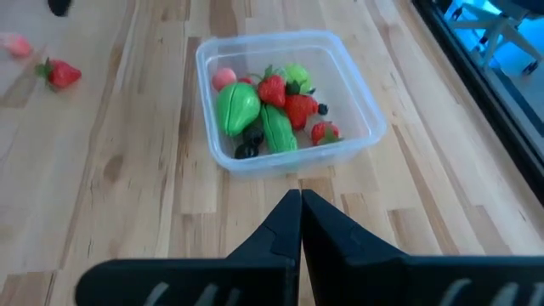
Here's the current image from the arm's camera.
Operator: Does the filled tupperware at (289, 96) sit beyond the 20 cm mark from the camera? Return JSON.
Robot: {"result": true}
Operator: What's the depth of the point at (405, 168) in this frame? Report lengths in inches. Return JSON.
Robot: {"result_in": 12.9}
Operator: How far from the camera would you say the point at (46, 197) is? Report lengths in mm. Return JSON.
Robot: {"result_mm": 273}
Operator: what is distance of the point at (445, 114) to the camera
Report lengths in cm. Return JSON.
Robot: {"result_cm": 38.1}
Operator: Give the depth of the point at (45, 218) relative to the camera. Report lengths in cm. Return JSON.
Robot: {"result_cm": 26.3}
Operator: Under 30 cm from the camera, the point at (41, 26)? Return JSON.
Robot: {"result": false}
